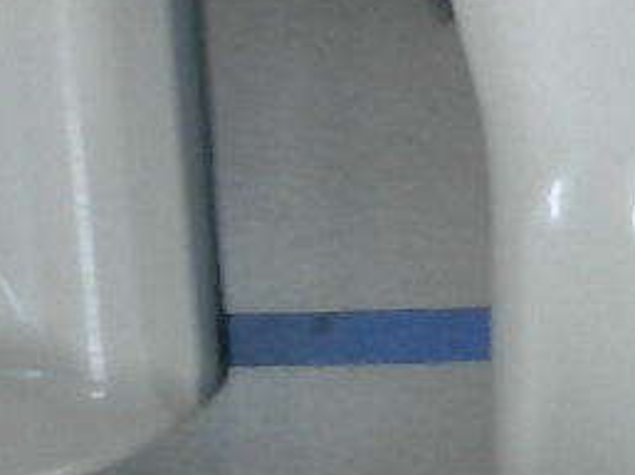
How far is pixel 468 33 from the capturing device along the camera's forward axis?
15.2 cm

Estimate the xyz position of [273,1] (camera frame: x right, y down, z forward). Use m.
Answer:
(-0.008, -0.044, 0.216)

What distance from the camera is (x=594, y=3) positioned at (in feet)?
0.466

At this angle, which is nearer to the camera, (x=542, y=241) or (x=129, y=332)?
(x=542, y=241)

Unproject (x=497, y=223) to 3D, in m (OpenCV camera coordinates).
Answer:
(0.024, -0.002, 0.150)

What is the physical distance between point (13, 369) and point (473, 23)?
13.7 cm

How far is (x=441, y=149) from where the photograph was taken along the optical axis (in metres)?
0.214

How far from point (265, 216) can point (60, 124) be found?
4.2 cm

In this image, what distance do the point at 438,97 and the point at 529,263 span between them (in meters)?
0.073

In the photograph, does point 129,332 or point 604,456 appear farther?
point 129,332

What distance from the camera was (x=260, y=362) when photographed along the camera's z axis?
0.233m

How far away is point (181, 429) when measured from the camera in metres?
0.240

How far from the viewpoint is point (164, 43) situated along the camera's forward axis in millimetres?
219

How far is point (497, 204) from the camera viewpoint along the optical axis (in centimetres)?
15.0

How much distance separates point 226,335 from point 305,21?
6.4 cm

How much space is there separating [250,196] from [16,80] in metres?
0.049

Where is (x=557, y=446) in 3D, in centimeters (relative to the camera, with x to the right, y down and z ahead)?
(3.0, 2.7, 14.3)

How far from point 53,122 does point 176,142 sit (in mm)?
24

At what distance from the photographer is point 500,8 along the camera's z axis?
146mm

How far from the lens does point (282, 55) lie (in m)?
0.218
